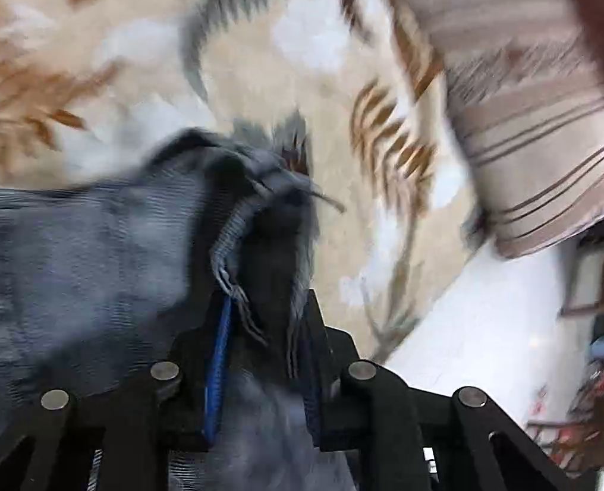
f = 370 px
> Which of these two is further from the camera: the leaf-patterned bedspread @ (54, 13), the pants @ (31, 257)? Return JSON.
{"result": "leaf-patterned bedspread"}
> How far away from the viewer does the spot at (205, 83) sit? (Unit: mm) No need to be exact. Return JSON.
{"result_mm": 230}
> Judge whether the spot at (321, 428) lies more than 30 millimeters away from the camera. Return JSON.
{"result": true}
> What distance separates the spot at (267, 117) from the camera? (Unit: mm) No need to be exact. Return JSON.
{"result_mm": 261}
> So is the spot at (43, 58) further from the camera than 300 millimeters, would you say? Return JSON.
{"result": false}
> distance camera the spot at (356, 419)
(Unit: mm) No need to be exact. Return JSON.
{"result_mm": 71}
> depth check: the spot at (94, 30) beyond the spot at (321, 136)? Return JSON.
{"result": false}
